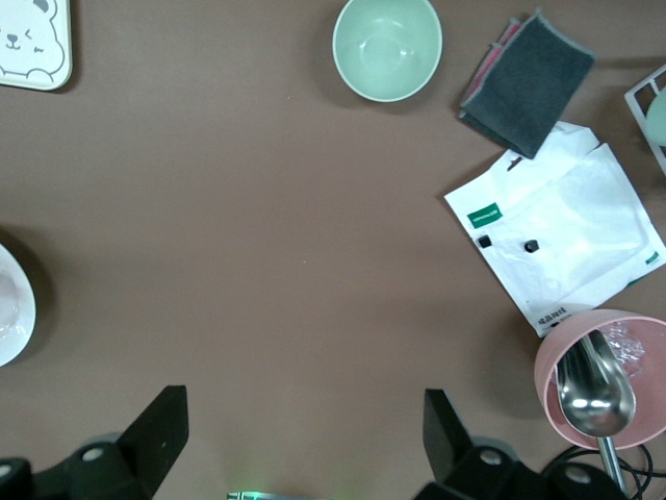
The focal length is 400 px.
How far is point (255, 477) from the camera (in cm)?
65.2
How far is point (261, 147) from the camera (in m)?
0.515
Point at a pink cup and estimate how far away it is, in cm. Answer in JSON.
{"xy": [648, 424], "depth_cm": 54.5}
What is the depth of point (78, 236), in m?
0.542
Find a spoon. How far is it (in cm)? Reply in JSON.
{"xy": [597, 398], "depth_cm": 53.5}
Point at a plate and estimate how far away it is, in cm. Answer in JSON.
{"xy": [17, 297], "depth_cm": 54.7}
